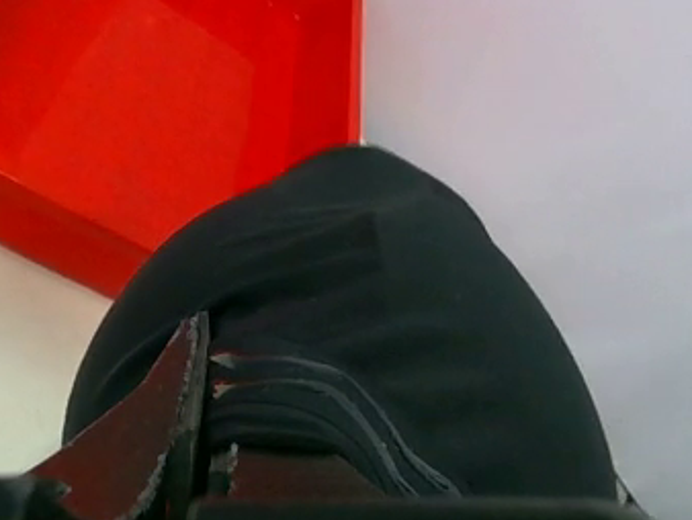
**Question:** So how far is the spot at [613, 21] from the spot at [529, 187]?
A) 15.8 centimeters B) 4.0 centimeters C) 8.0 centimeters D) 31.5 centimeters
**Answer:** A

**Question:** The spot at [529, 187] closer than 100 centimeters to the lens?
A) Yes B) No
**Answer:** A

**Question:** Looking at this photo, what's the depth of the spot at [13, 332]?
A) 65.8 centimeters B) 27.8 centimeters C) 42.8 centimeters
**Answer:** C

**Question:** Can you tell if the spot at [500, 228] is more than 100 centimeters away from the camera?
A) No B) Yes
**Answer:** A

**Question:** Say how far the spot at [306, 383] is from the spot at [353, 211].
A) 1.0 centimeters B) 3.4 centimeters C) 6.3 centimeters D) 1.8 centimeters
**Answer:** C

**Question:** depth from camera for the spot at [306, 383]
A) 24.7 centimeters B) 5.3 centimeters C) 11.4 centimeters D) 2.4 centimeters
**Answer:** C

